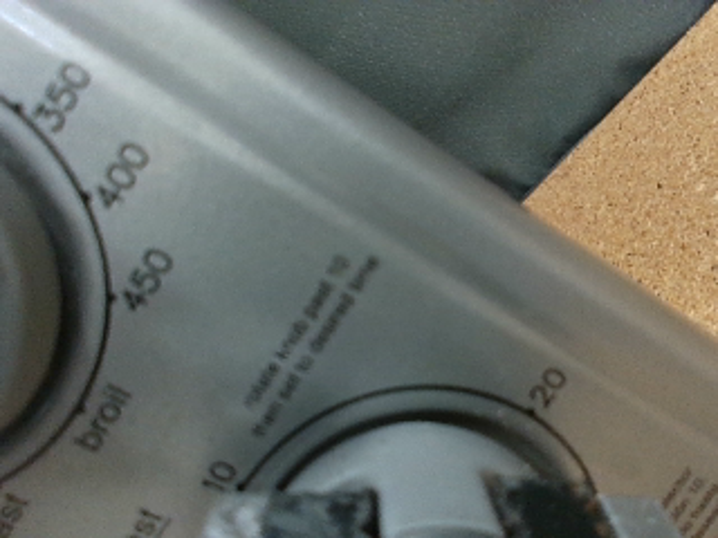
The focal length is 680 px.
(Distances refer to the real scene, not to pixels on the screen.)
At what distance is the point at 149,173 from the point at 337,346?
0.02 metres

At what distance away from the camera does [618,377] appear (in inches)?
2.90

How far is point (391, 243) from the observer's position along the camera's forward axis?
0.07 m

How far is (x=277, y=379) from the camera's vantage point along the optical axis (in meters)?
0.07

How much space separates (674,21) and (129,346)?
32.7cm

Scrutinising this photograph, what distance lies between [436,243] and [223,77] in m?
0.03

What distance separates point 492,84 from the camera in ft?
1.12

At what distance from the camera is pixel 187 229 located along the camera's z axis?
6.3 centimetres

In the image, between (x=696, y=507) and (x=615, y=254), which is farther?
(x=615, y=254)

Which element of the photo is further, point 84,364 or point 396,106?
point 396,106

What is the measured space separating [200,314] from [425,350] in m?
0.02

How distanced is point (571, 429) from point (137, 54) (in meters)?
0.06

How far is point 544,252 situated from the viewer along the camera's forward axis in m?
0.07

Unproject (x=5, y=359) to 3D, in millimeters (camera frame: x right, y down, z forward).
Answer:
(-32, 8, 61)

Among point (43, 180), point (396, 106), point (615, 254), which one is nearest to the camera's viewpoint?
point (43, 180)

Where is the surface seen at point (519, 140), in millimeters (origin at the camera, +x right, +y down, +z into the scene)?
(76, -65, 350)

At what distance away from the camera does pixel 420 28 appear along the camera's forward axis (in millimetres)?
332

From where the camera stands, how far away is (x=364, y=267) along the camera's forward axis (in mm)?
67

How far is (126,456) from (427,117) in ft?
0.98

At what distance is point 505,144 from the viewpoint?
351 millimetres

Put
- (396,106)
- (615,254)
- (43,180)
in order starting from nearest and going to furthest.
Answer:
(43,180) < (615,254) < (396,106)

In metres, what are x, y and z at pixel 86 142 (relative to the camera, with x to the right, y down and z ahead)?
(-0.025, -0.011, 0.061)

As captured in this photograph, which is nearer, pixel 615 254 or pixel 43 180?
pixel 43 180
